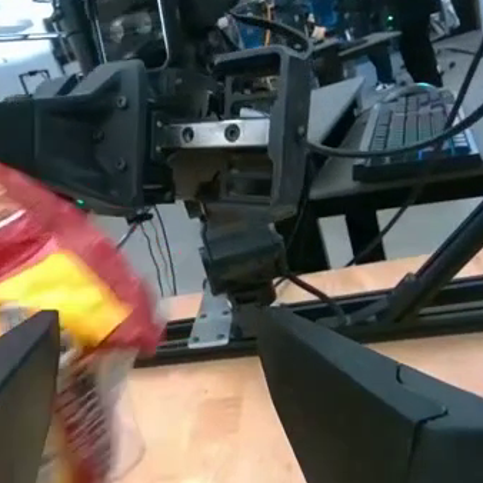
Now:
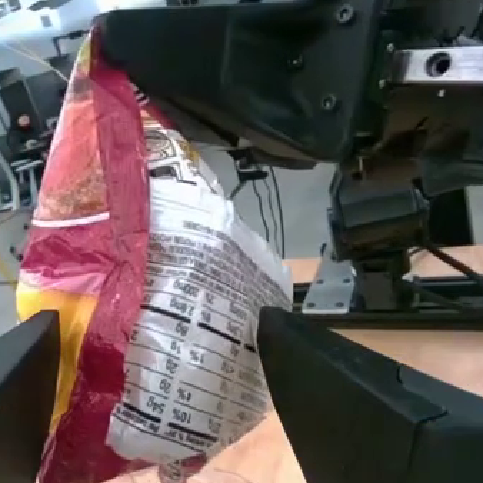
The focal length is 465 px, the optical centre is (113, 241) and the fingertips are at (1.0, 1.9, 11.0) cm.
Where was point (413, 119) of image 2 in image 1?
[206, 172]
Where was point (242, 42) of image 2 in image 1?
[50, 124]
